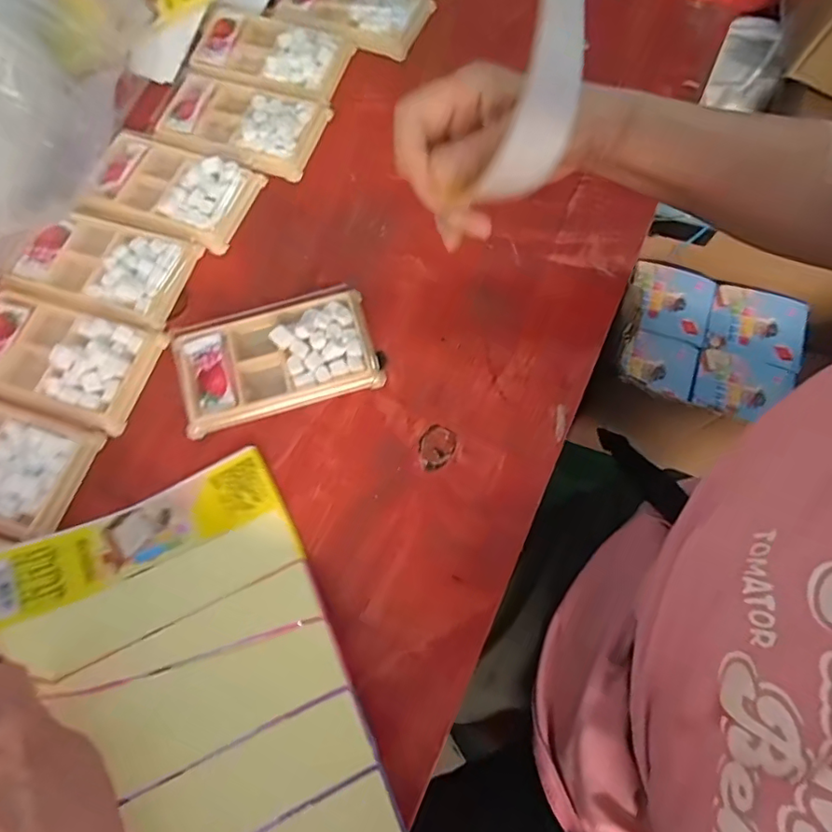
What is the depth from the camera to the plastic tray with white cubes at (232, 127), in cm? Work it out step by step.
Edge pixels: (170, 101), (316, 146)
Real size across the view ≈ 12.9 cm
Size in pixels = sqrt((316 - 170)^2 + (146 - 101)^2) = 153 px
Focal length ≈ 530 px
Distance from the camera = focal length * real size / size in pixels = 530 * 12.9 / 153 = 44.7 cm
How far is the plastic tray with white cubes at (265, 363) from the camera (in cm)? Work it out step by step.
Edge pixels: (180, 388), (370, 335)
Real size across the view ≈ 14.0 cm
Size in pixels = sqrt((370 - 180)^2 + (388 - 335)^2) = 197 px
Distance from the camera = focal length * real size / size in pixels = 530 * 14.0 / 197 = 37.7 cm
